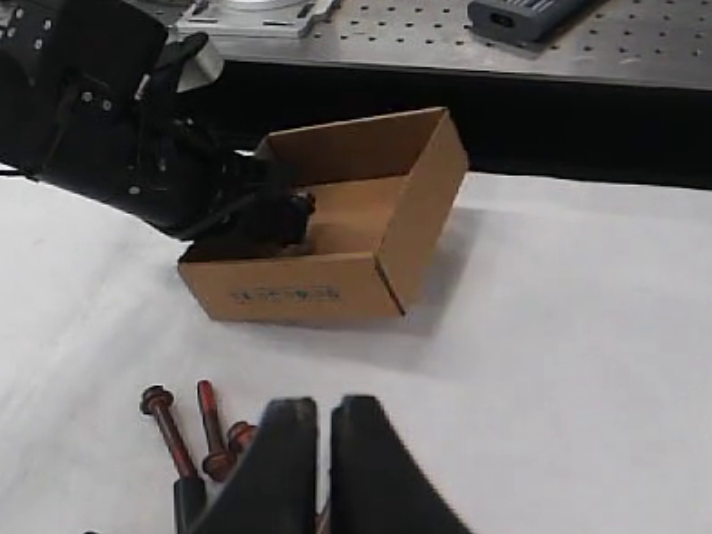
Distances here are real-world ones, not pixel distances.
range the point at (624, 9) to the point at (379, 381) = 365mm
the box at (303, 294) range from camera = 529mm
farther target (the point at (524, 200), the point at (241, 277)) = the point at (524, 200)
